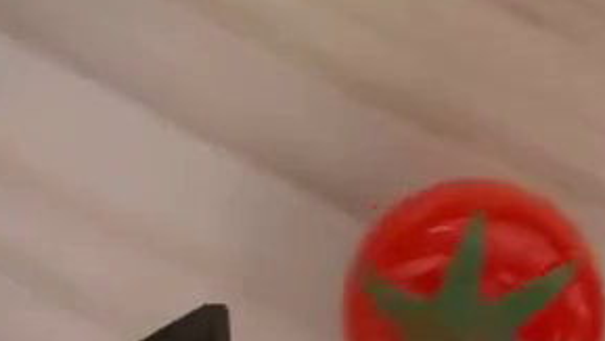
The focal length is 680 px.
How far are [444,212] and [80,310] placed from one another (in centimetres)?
10.5

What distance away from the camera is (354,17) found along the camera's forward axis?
16.9 cm

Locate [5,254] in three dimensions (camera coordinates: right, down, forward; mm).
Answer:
(-78, 22, 186)

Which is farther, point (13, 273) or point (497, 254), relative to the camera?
point (13, 273)

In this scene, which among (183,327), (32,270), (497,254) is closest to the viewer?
(183,327)

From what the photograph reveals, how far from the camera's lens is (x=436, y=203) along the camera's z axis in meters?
0.133

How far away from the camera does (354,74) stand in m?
0.170

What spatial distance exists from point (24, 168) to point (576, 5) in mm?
145

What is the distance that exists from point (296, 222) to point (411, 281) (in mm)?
52

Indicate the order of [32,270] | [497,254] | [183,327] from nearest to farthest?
[183,327] → [497,254] → [32,270]

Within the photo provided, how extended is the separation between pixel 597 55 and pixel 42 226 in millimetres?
147

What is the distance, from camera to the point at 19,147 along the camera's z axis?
0.184 meters

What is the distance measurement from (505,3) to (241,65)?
6.6 centimetres

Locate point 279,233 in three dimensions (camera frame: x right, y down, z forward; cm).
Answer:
(-0.5, 1.6, 17.5)

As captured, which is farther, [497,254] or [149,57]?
[149,57]

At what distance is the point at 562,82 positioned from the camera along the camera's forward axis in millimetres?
162

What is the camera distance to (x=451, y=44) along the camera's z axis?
0.166 metres

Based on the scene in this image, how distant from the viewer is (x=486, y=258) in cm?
12.3

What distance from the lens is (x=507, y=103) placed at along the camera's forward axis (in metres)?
0.164

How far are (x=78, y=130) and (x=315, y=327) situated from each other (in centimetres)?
7.9

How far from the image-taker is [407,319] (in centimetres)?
12.7

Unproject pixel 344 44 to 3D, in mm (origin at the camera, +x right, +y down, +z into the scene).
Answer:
(11, -31, 170)

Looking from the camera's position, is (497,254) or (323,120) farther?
(323,120)
